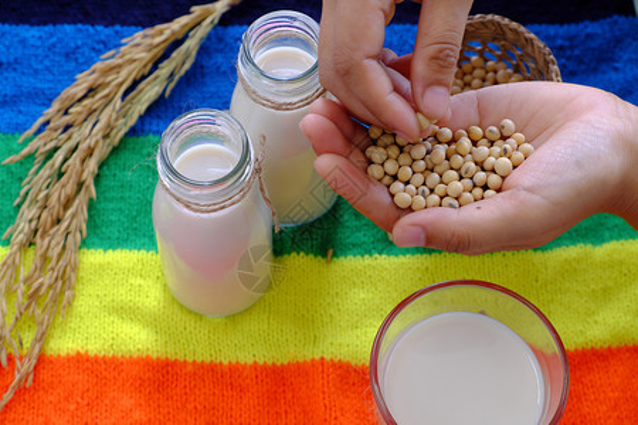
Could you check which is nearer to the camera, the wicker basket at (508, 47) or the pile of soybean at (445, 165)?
That would be the pile of soybean.
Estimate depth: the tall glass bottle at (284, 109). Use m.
About 0.537 m from the camera.
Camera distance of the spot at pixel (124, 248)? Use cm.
Around 61.4 cm.
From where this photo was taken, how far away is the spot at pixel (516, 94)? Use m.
Its depth is about 0.565 m.
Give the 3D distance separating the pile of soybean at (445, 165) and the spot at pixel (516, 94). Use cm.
Straight line: 6.2 cm.
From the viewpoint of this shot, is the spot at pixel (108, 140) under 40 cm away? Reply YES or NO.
NO
